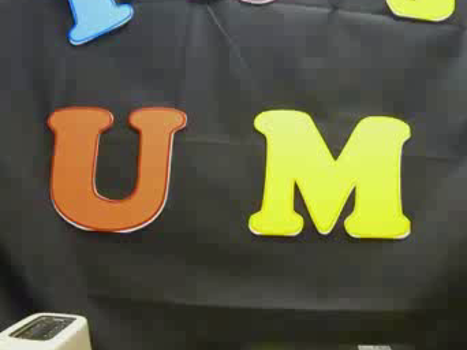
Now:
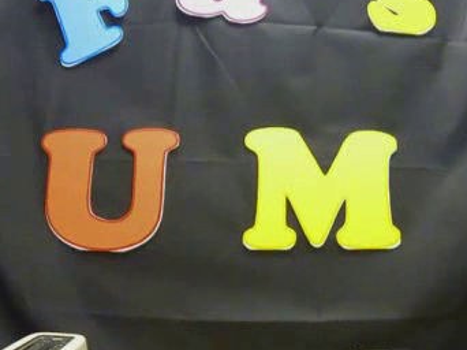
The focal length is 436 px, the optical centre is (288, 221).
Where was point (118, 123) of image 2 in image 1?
[125, 102]
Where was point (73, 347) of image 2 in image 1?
[73, 330]
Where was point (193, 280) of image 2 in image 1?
[196, 264]
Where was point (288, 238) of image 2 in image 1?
[295, 224]
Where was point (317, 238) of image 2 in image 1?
[325, 225]
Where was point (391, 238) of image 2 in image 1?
[400, 228]
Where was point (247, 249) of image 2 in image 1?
[253, 234]
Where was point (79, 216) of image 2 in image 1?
[84, 195]
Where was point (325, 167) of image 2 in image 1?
[336, 152]
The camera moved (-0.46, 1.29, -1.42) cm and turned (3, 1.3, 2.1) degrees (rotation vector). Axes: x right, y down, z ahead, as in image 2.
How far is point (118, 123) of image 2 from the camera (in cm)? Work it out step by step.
In image 1: (125, 102)
Lens distortion: too large to triangulate
Estimated depth ≈ 84.2 cm
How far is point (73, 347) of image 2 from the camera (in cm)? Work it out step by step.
In image 1: (73, 330)
Lens distortion: too large to triangulate
Estimated depth ≈ 61.4 cm
